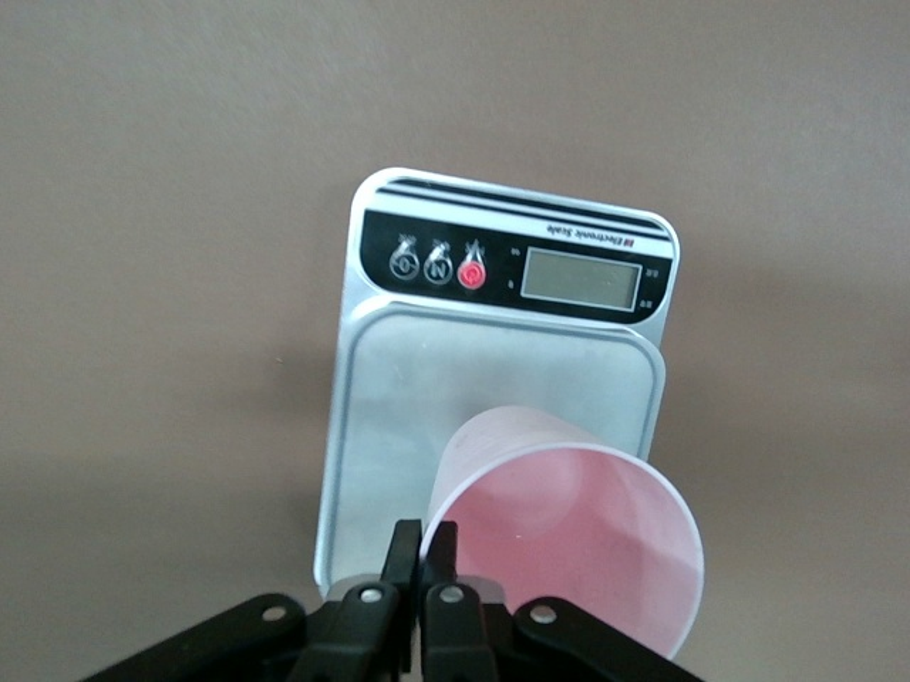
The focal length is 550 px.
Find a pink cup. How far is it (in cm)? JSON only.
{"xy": [563, 517], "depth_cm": 21.7}
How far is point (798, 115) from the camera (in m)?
0.26
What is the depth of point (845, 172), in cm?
27.2
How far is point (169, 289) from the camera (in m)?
0.24
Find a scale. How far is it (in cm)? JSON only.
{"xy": [491, 294], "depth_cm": 24.1}
